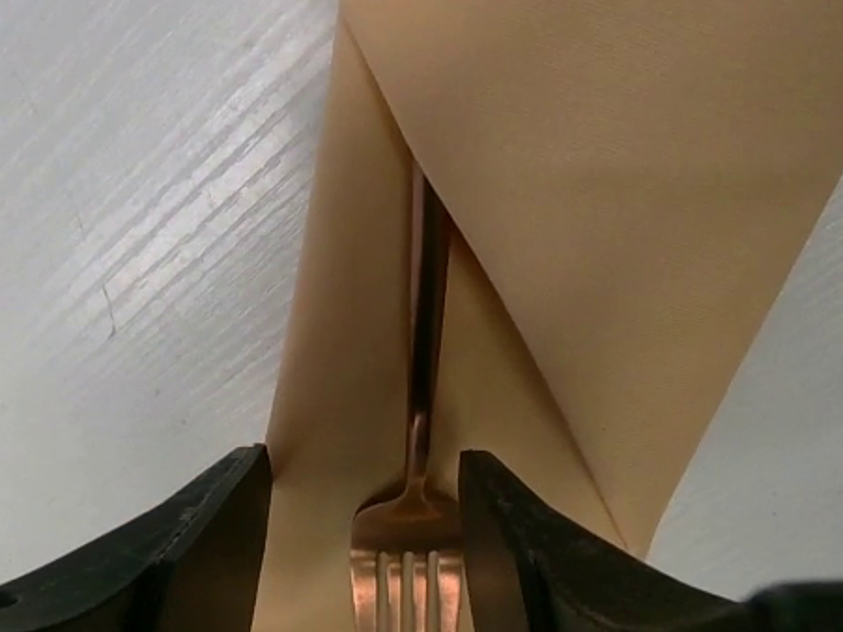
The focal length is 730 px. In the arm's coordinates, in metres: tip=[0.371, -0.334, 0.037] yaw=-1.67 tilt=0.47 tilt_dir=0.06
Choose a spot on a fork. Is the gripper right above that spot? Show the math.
Fork: at (408, 543)
Where the gripper would land: (364, 449)
Gap right in the image ≈ 0.009 m
Gap up in the image ≈ -0.023 m
Image right, in the arm's axes = (cos(yaw), sin(yaw)) = (cos(-1.67), sin(-1.67)) = (-0.099, -0.995)
Image up, in the arm's axes = (-sin(yaw), cos(yaw)) = (0.995, -0.099)
Move = gap right × image right + gap up × image up = 0.009 × (-0.099, -0.995) + (-0.023) × (0.995, -0.099) = (-0.024, -0.007) m
New position = tip + move = (0.371, -0.334) + (-0.024, -0.007) = (0.347, -0.341) m
Length of the move = √((-0.024)² + (-0.007)²) = 0.025 m
Lined up (within 0.02 m)? 0.025 ≥ 0.02, so no
